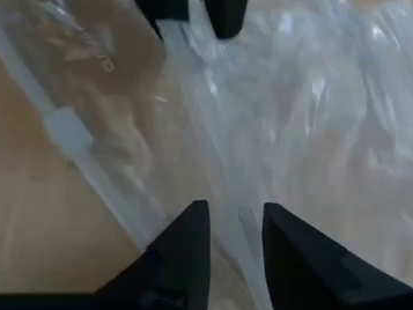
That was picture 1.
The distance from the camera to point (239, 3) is 0.114 metres.
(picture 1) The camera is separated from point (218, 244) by 0.123 metres.
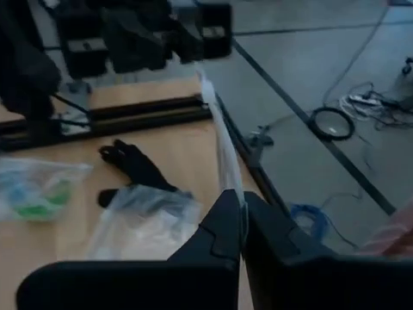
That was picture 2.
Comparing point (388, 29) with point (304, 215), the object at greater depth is point (388, 29).
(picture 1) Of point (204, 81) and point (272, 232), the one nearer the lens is point (272, 232).
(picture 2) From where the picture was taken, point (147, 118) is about 0.611 metres away.
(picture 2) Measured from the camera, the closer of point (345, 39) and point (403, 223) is point (403, 223).
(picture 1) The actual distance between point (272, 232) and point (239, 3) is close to 0.069 metres.
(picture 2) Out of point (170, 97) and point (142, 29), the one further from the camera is point (170, 97).
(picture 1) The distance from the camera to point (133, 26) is 0.139 metres.
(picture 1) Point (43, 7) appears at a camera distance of 0.129 metres.
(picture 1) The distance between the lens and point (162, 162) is 0.126 metres.
